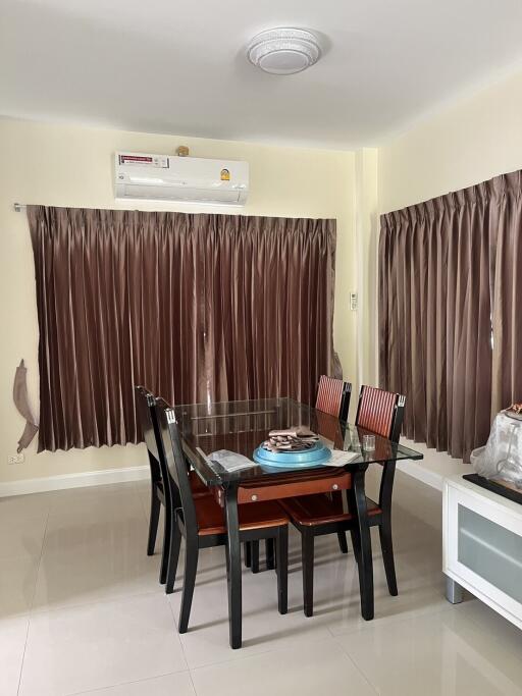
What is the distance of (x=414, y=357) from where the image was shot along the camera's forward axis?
4.10 metres

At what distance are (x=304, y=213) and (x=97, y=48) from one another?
2250 mm

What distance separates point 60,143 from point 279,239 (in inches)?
70.8

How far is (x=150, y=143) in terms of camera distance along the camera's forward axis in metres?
4.16

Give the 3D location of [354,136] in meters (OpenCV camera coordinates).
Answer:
(0.74, -1.68, 4.31)

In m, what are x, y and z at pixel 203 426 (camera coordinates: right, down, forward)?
(-0.32, 0.44, 3.02)

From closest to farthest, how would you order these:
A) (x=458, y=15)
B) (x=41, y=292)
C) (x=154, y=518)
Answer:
(x=458, y=15) → (x=154, y=518) → (x=41, y=292)

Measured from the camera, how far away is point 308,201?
4.64 meters

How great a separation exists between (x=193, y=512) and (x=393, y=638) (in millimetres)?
969

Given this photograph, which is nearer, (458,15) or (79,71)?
(458,15)

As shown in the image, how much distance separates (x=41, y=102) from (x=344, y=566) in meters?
3.36

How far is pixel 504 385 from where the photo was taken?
10.5 feet

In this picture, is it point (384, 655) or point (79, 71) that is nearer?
point (384, 655)

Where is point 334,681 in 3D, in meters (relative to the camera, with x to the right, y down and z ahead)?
(0.27, 1.22, 1.98)

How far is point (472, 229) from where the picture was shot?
11.3 ft

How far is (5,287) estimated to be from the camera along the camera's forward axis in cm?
392

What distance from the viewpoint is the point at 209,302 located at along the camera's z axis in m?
4.31

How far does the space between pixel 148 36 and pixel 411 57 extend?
139 centimetres

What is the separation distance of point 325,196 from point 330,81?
59.3 inches

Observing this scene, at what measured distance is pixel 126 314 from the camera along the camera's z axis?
13.6 feet

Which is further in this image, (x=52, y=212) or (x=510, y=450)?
(x=52, y=212)

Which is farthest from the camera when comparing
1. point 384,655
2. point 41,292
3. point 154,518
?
point 41,292

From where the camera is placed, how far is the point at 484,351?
335 cm
